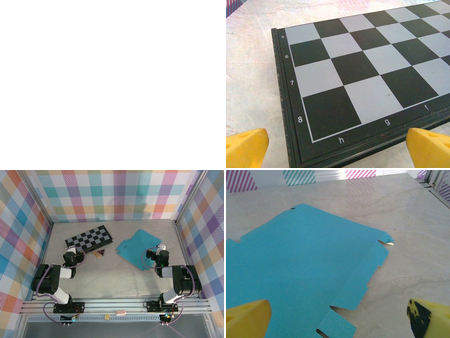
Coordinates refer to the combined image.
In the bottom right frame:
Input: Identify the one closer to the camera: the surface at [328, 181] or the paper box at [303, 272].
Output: The paper box at [303, 272].
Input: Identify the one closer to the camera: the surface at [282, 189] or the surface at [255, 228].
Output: The surface at [255, 228].
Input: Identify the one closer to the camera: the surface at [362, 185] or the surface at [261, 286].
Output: The surface at [261, 286].
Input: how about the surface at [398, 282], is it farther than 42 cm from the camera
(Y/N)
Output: N.
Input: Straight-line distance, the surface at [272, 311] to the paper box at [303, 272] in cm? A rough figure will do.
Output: 6 cm.
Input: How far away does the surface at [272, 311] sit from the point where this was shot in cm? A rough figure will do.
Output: 16 cm.
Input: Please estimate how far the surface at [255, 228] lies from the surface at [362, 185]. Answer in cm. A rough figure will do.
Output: 29 cm.
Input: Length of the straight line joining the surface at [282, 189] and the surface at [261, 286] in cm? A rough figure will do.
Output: 32 cm.
